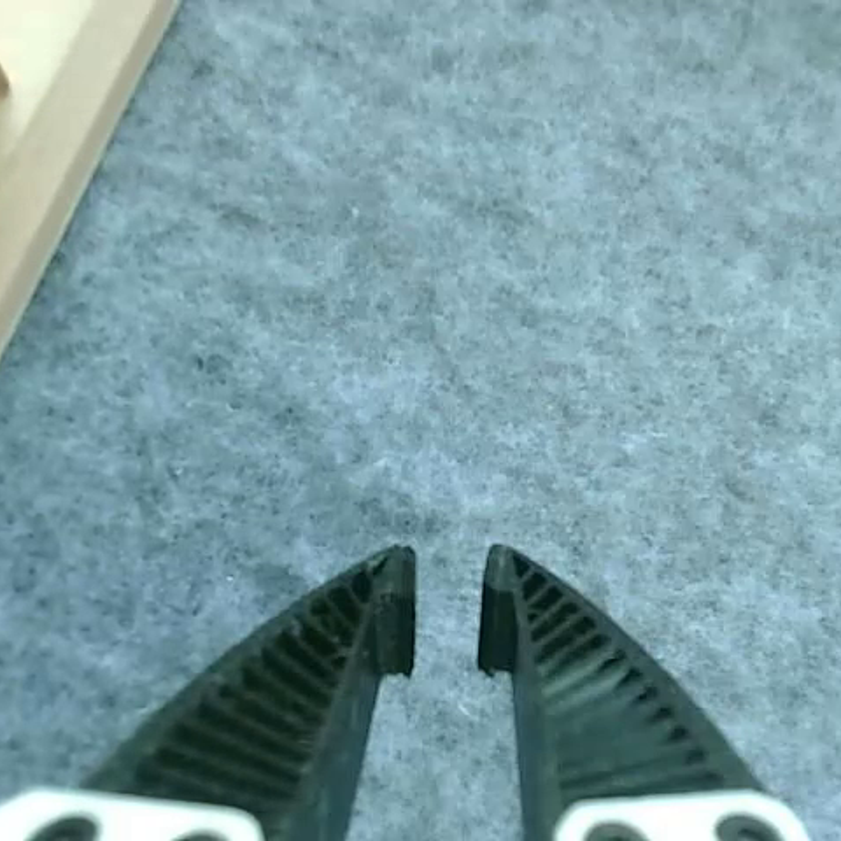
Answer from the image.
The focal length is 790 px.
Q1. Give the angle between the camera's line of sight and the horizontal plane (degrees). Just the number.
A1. 75

